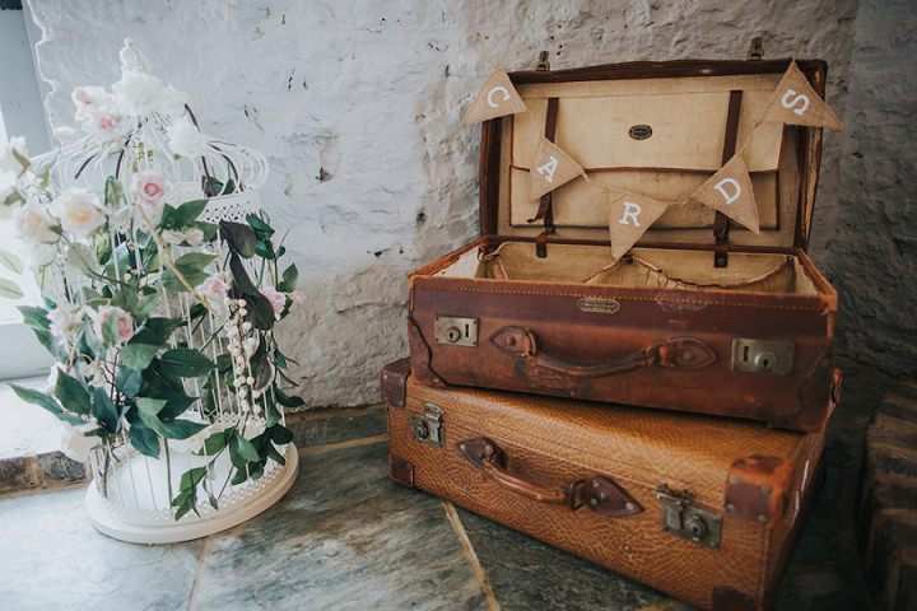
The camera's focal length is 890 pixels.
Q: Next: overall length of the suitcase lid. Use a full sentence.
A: Based on the photo, the length of the suitcase lid is estimated at 0.49 m.
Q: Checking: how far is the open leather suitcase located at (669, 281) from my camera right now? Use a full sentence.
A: Along the camera's viewing axis, the open leather suitcase located at (669, 281) is 1.30 m out.
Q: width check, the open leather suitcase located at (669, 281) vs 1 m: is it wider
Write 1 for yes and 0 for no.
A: 0
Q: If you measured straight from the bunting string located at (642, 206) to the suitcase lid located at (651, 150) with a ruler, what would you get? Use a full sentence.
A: The distance separating the bunting string located at (642, 206) and the suitcase lid located at (651, 150) is roughly 0.09 m.
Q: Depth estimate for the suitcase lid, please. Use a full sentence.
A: The suitcase lid has a depth from the camera of 1.29 m.
